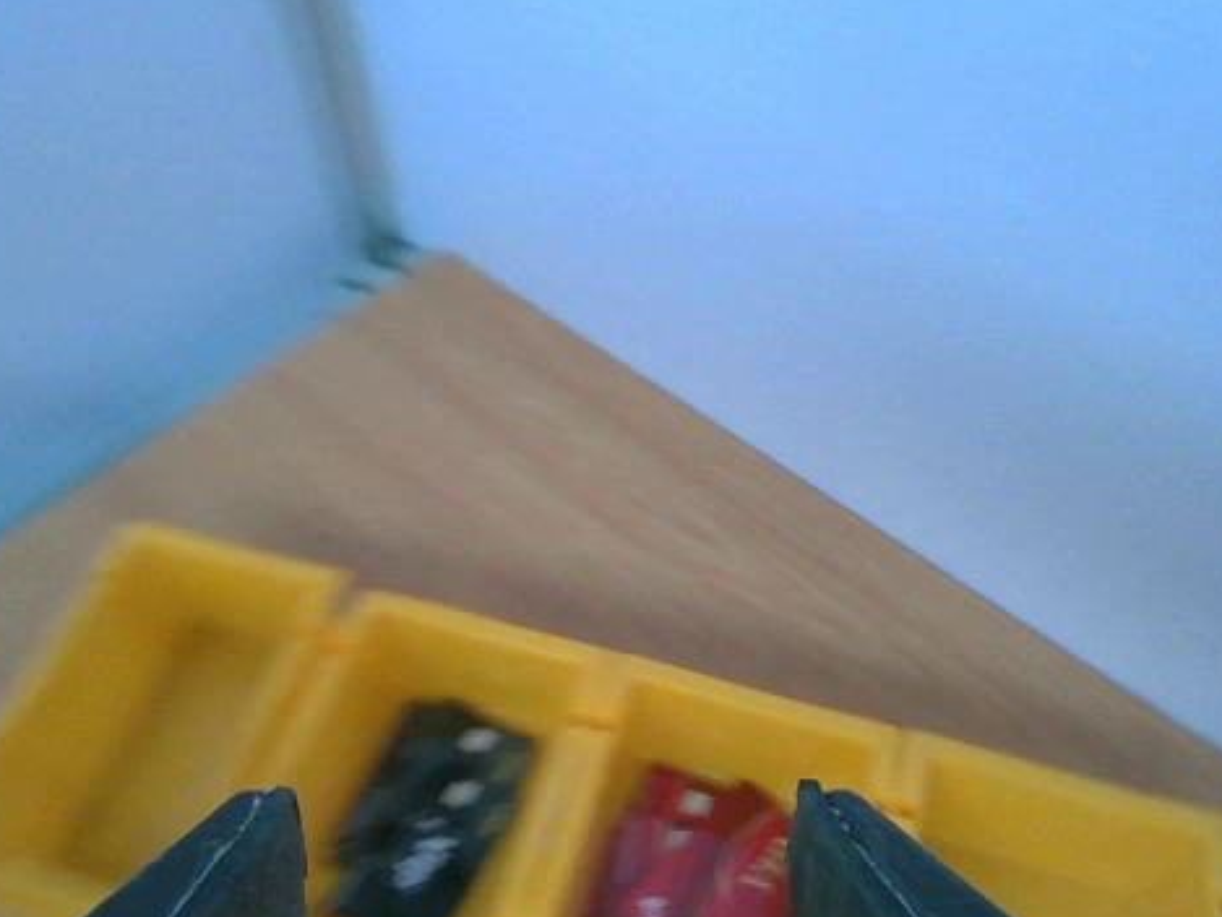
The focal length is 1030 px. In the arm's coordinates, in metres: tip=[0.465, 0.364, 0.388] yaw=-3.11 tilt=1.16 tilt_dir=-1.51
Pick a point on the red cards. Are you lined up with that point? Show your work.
Red cards: pixel (691, 905)
Where the gripper would land, going straight down: below the picture
Error right in the picture ≈ 0.039 m
Error up in the picture ≈ 0.106 m
Picture right, in the arm's axes = (cos(yaw), sin(yaw)) = (cos(-3.11), sin(-3.11)) = (-1.000, -0.032)
Picture up, in the arm's axes = (-sin(yaw), cos(yaw)) = (0.032, -1.000)
Move = error right * picture right + error up * picture up = 0.039 * (-1.000, -0.032) + 0.106 * (0.032, -1.000) = (-0.036, -0.107) m
Target = tip + move = (0.465, 0.364) + (-0.036, -0.107) = (0.429, 0.257) m
Distance to move = sqrt((-0.036)^2 + (-0.107)^2) = 0.113 m
Lined up (within 0.02 m)? 0.113 >= 0.02, so no
